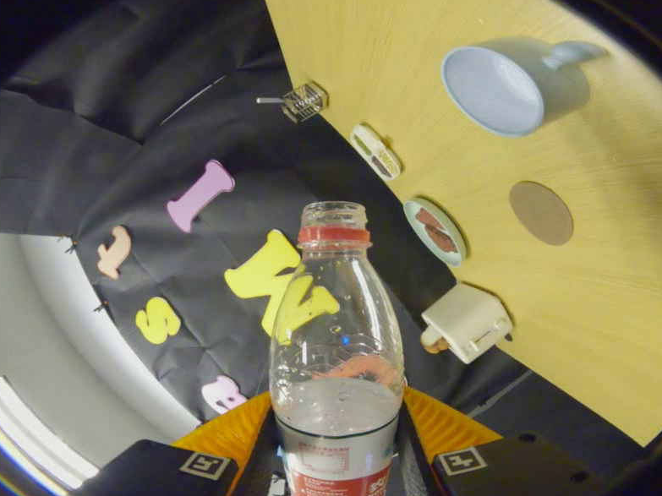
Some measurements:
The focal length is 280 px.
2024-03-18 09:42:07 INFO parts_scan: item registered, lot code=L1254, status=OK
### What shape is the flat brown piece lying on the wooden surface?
Round, like a disc

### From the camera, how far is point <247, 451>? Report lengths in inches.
Around 2.7 in.

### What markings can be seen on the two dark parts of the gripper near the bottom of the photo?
Each one has a square black-and-white marker on it.

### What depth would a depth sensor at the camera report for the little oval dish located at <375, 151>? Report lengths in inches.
Around 22.8 in.

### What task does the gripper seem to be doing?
It seems to be holding or picking up a clear plastic bottle.

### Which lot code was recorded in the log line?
The lot code recorded was L1254.

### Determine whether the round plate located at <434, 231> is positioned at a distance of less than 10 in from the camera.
No.

